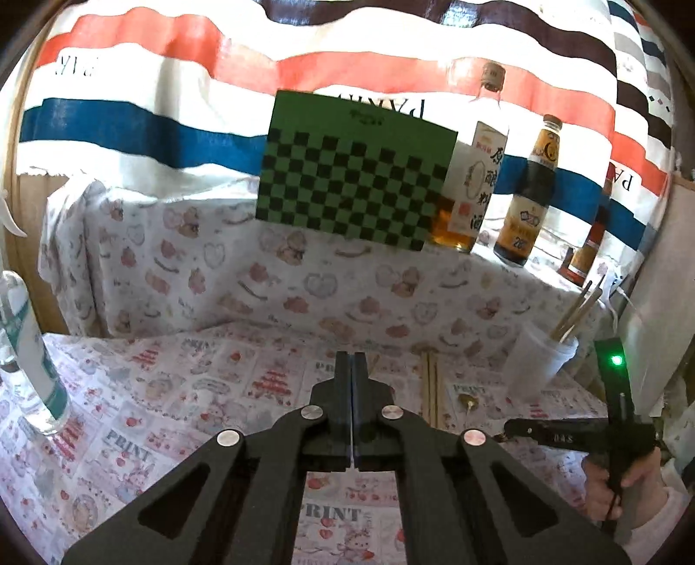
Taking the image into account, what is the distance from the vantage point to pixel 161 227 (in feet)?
0.873

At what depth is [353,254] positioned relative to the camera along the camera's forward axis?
0.286m

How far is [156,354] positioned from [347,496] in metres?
0.271

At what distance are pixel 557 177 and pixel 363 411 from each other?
42.4 cm

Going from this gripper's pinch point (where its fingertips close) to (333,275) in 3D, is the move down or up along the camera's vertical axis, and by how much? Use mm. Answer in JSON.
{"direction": "up", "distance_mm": 51}

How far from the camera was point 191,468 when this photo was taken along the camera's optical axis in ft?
0.154

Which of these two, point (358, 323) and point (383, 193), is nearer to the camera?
point (383, 193)

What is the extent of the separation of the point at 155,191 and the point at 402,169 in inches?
11.19

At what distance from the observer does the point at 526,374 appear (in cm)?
28.9

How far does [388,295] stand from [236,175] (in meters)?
0.246

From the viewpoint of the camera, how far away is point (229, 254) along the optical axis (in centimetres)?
28.1

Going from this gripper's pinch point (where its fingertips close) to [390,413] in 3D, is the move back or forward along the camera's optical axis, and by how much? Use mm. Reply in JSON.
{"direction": "back", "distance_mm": 55}

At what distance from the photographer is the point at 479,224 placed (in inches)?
11.77

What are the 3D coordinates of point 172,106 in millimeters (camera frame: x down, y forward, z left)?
(-218, 208, 205)

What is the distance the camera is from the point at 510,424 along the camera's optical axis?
23.2cm

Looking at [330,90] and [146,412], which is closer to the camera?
[146,412]

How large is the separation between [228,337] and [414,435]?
11.25 inches

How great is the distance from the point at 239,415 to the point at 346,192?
228 mm

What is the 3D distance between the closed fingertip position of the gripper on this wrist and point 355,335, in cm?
21.1

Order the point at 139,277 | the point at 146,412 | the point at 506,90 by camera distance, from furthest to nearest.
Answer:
the point at 139,277 > the point at 506,90 > the point at 146,412

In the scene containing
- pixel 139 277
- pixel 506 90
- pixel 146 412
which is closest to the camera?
pixel 146 412

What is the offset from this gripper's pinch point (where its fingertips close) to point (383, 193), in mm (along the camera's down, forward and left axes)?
(-126, 108, -35)

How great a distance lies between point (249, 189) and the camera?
319 mm

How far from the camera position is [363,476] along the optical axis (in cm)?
18.3

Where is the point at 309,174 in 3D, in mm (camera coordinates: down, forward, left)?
(-107, 228, 33)

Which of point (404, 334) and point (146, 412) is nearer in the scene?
point (146, 412)

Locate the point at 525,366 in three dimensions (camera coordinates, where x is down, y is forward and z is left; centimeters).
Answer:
(10.2, 29.1, -24.3)
